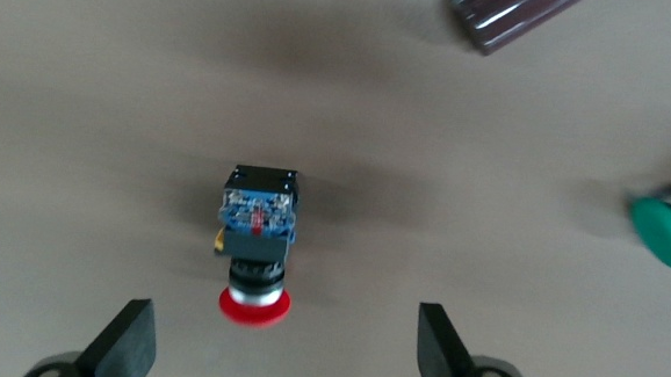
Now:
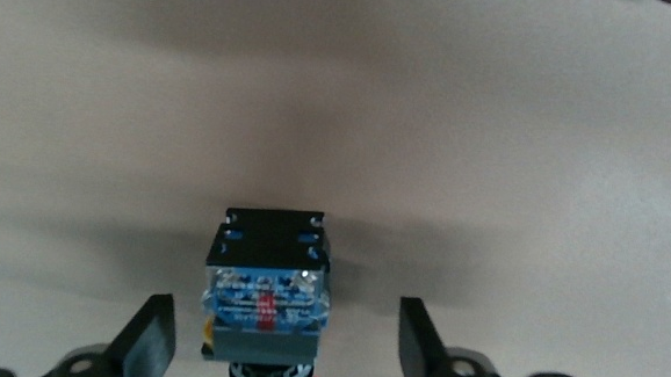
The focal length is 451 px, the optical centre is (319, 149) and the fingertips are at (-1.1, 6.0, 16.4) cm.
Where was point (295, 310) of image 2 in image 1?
[274, 221]
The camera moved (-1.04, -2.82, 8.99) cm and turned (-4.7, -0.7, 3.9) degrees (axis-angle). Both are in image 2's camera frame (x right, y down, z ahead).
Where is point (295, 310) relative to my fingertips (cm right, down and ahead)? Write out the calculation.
In image 1: (274, 221)
Lens distortion: small
With the camera's turn undone = (274, 221) rotated by (4.7, 0.7, -3.9) degrees = (284, 186)
Shift in y = 186 − 310 = -124 px
Pixels from centre = 186 − 149 = 37 px
Depth = (focal length × move down − pixels from centre × move ahead) / shift = (451 × (-2.82) − 37 × 8.99) / (-124) = (-1271.82 − 332.63) / (-124) = -1604.45 / (-124) = 12.9 cm
Right of the camera = (x − centre x) × depth / focal length = (295 − 319) × 12.9 / 451 = -0.7 cm
Down from the camera = (y − centre y) × depth / focal length = (310 − 149) × 12.9 / 451 = 4.6 cm
Offset = (right, down, depth) − fingertips = (-0.7, 4.6, 12.9) − (-1.1, 6.0, 16.4) = (0.4, -1.4, -3.5) cm
Between the fingers? maybe
